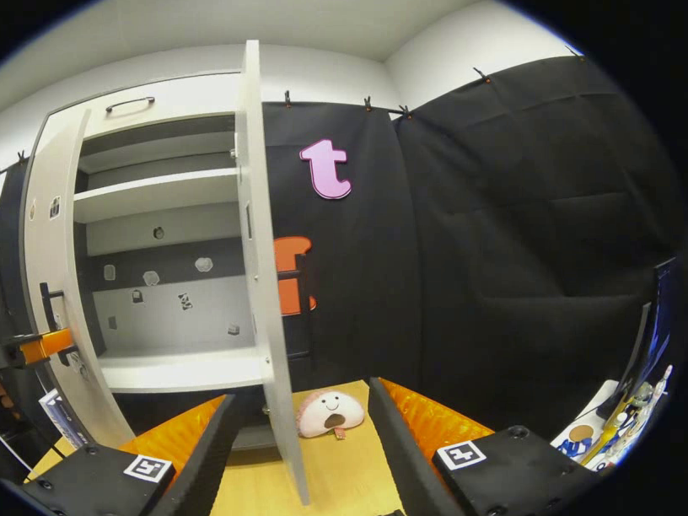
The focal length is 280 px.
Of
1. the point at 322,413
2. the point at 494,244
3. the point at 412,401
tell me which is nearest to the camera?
the point at 412,401

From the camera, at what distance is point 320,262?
1032mm

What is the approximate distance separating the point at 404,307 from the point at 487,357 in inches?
18.26

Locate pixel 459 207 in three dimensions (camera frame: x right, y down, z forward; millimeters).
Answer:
(496, -246, 1066)

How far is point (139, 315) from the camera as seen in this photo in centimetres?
62.3

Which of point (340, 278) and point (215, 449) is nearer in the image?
point (215, 449)

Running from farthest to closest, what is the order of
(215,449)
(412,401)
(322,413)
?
(322,413) → (412,401) → (215,449)

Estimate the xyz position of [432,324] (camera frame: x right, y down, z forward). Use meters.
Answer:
(0.426, 0.340, 1.195)

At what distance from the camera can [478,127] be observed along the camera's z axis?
2.902 feet

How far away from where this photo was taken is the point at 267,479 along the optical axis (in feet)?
1.469

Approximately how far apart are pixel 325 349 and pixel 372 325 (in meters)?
0.228

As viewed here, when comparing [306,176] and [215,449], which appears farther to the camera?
[306,176]

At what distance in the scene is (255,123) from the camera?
229 mm

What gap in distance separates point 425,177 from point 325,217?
1.759 ft

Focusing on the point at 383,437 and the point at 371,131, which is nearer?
the point at 383,437

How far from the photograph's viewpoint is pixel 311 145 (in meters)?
1.033

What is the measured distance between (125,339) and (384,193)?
1.181m

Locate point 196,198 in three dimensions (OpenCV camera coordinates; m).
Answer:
(-0.358, -0.178, 0.589)

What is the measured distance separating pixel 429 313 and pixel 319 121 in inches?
42.93

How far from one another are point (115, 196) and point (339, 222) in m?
0.800

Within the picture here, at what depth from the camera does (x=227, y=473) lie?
1.460 feet

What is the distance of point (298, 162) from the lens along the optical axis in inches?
39.73

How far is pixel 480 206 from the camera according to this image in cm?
98.0
